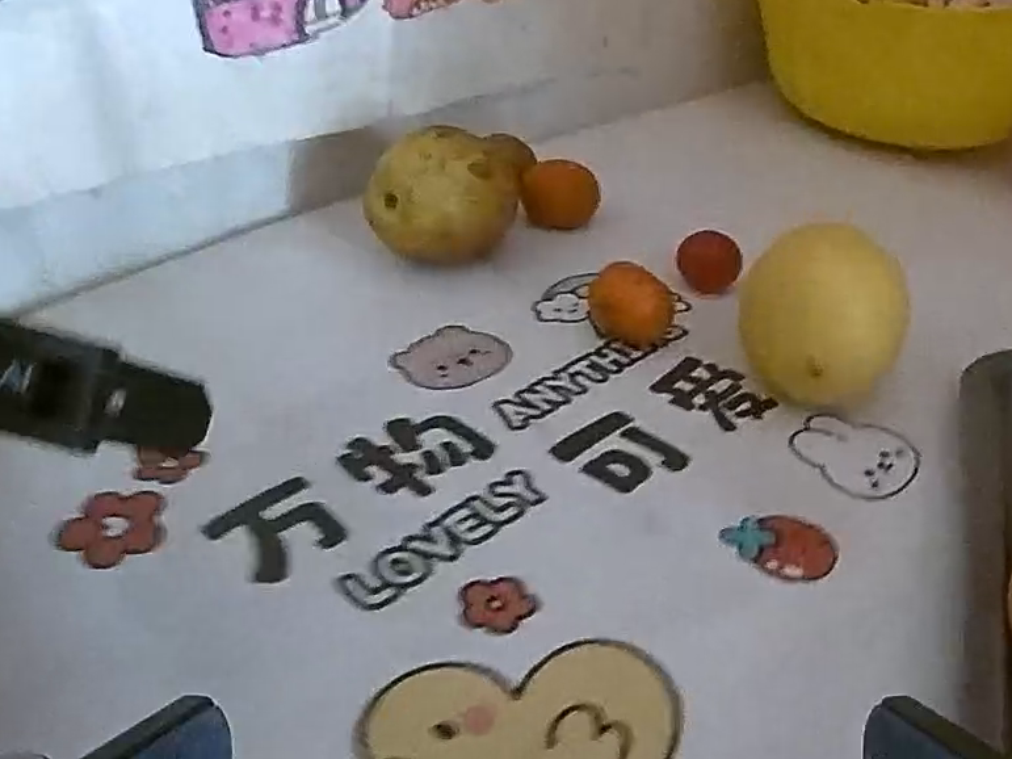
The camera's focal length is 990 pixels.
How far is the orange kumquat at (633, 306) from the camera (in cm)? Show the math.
Real size ≈ 3.1 cm
Endpoints: (590, 285), (673, 326)
Size in pixels = sqrt((673 - 590)^2 + (326 - 285)^2) = 93 px
Depth = focal length * real size / size in pixels = 990 * 3.1 / 93 = 33.0 cm
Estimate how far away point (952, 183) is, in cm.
49.1
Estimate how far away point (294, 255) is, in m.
0.377
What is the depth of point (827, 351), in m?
0.284
